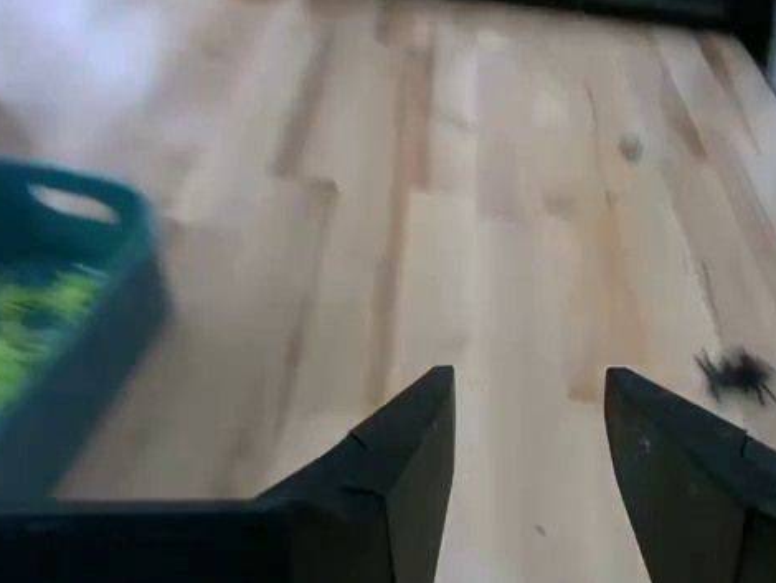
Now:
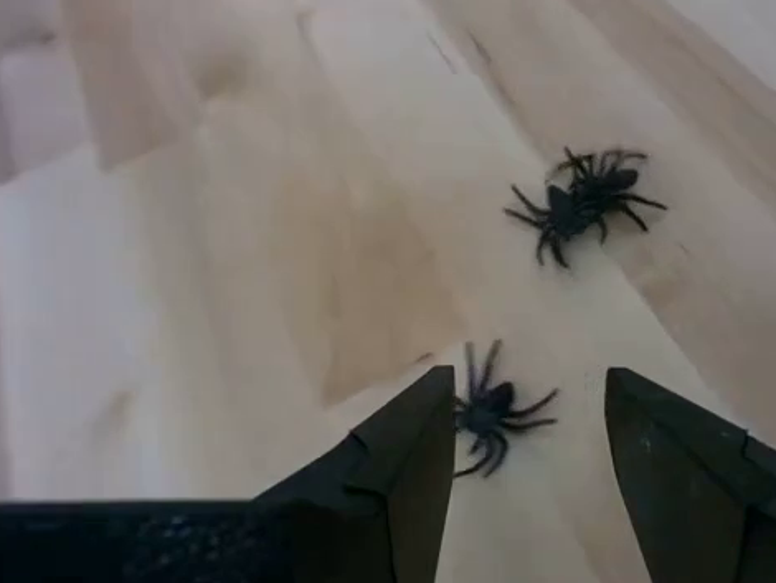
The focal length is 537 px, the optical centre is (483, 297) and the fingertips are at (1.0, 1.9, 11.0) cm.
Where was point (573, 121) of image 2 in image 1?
[743, 332]
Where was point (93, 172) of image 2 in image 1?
[472, 214]
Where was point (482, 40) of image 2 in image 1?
[708, 267]
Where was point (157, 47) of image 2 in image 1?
[526, 166]
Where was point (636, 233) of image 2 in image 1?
[758, 405]
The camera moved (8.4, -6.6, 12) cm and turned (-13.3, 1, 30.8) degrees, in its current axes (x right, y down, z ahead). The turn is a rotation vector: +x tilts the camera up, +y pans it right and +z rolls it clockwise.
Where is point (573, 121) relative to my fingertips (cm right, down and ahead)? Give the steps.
Match in image 1: (743, 332)
Lens distortion: small
Corrected for the turn = (743, 332) rotated by (13.3, -1, -30.8) degrees = (690, 71)
Disparity in x = 690 - 573 = 117 px
Pixels from centre = 690 - 483 = 207 px
Depth = (focal length × move right - pixels from centre × move ahead) / disparity = (537 × 8.4 - 207 × 12) / 117 = (4510.8 - 2484) / 117 = 2026.8 / 117 = 17.3 cm
Right of the camera = (x - centre x) × depth / focal length = (573 - 483) × 17.3 / 537 = 2.9 cm
Down from the camera = (y - centre y) × depth / focal length = (121 - 297) × 17.3 / 537 = -5.7 cm
From the fingertips = (right, down, depth) - fingertips = (2.9, -5.7, 17.3) - (1.0, 1.9, 11.0) = (1.9, -7.6, 6.3) cm
Between the fingers? no
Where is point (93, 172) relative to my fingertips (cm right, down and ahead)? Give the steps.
Match in image 1: (472, 214)
Lens distortion: small
Corrected for the turn = (472, 214) rotated by (13.3, -1, -30.8) degrees = (384, 107)
Disparity in x = 384 - 93 = 291 px
Pixels from centre = 384 - 483 = -99 px
Depth = (focal length × move right - pixels from centre × move ahead) / disparity = (537 × 8.4 - (-99) × 12) / 291 = (4510.8 - (-1188)) / 291 = 5698.8 / 291 = 19.6 cm
Right of the camera ≈ -14.5 cm
Down from the camera ≈ -4.6 cm
From the fingertips = (right, down, depth) - fingertips = (-14.5, -4.6, 19.6) - (1.0, 1.9, 11.0) = (-15.5, -6.5, 8.6) cm
Between the fingers? no
